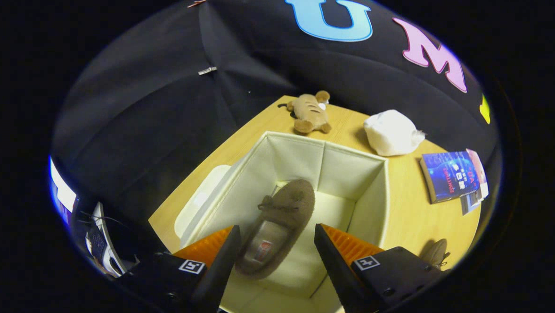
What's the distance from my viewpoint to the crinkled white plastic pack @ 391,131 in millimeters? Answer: 306 mm
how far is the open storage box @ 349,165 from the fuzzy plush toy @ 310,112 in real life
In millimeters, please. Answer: 308 mm
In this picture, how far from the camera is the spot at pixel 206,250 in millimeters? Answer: 86 mm
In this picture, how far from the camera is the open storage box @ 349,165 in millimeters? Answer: 205 mm
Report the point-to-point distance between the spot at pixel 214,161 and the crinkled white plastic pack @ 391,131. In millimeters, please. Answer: 505 mm
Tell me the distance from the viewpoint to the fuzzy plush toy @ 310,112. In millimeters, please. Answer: 460 mm
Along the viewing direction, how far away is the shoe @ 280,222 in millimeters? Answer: 221 mm
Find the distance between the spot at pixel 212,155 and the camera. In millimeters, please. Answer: 466 mm
